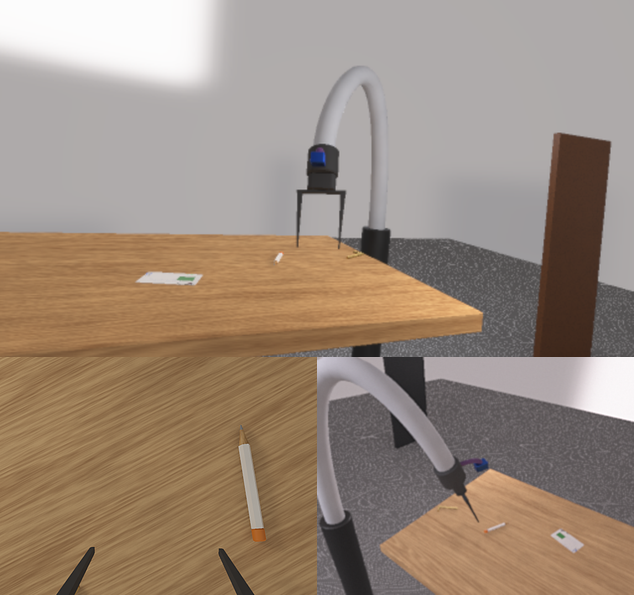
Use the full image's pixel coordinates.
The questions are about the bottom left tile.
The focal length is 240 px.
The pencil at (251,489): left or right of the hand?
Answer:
Should be right.
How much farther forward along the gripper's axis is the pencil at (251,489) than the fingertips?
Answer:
Around 2.7 centimetres forward.
